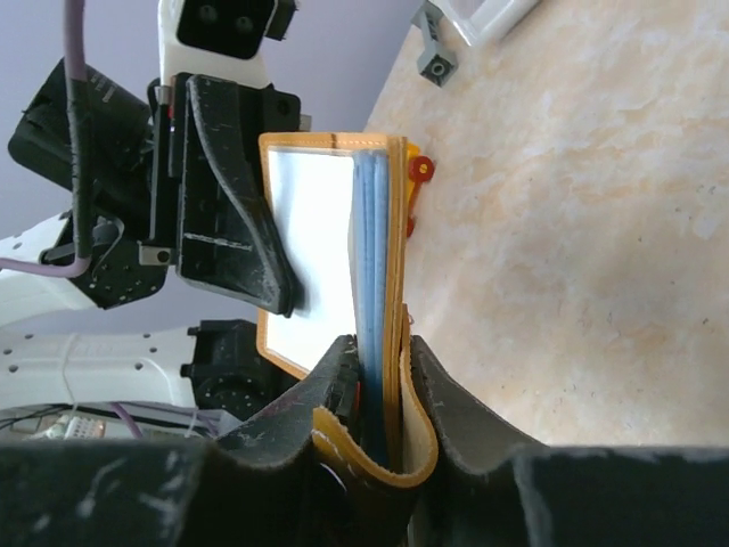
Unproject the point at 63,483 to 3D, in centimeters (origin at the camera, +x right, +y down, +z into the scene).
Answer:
(-2.0, 1.4, 3.3)

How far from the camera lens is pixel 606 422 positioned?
0.867ft

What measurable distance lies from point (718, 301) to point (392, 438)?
211 millimetres

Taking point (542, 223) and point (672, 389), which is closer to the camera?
point (672, 389)

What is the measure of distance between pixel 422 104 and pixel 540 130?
0.750ft

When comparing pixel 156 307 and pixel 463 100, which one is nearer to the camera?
pixel 463 100

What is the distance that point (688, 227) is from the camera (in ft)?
0.84

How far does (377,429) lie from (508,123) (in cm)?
38.2

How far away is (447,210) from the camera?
1.542ft

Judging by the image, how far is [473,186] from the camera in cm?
44.4

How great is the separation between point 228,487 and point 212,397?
456 mm

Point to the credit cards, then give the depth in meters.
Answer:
(367, 251), 0.107 meters

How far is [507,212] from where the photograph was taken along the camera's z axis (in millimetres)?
392

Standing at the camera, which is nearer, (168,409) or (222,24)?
(222,24)

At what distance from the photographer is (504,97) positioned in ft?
1.47

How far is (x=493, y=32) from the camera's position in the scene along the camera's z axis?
447 millimetres

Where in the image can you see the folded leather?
[400, 262]

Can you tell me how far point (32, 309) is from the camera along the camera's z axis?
38.5cm

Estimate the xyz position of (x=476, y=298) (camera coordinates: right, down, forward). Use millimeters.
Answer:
(91, 20, 393)
